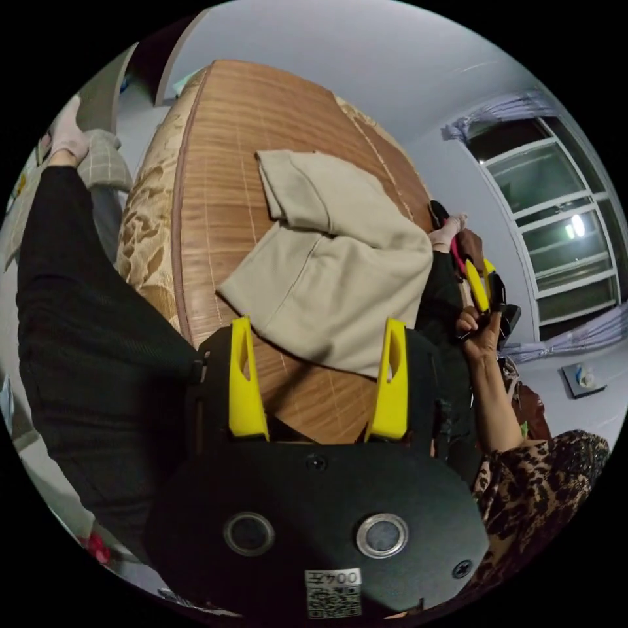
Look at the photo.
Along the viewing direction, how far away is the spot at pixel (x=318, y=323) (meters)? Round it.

about 0.26 meters

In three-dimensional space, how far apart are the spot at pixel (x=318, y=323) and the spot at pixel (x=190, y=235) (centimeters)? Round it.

about 22 centimeters

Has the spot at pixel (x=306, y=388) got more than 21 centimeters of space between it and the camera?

yep

